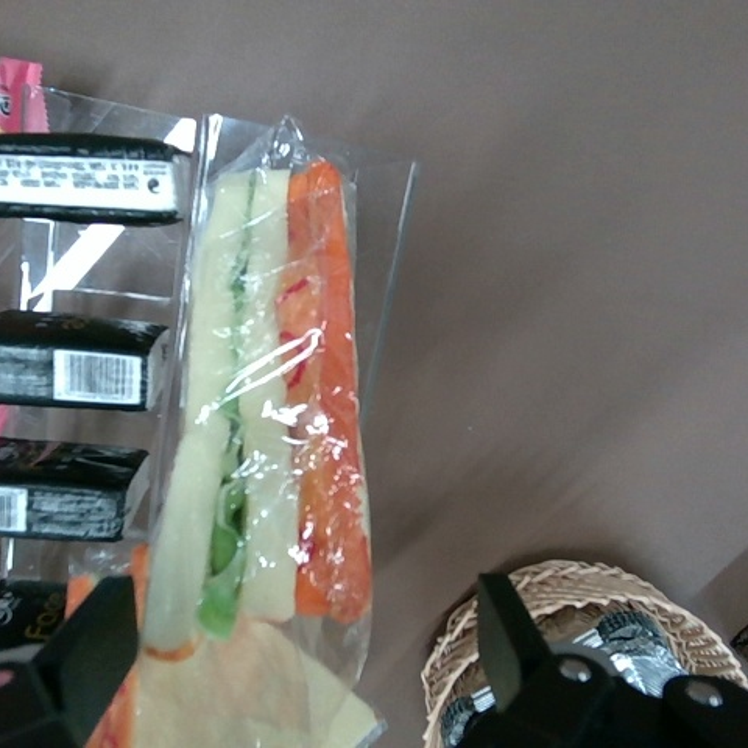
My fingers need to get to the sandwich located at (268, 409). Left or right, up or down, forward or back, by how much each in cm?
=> 1.4 centimeters to the left, 4.1 centimeters up and 2.3 centimeters forward from the fingertips.
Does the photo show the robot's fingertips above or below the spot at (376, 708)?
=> The robot's fingertips appear above the spot at (376, 708) in the photo.
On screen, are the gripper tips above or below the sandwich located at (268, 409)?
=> The gripper tips appear below the sandwich located at (268, 409) in the image.
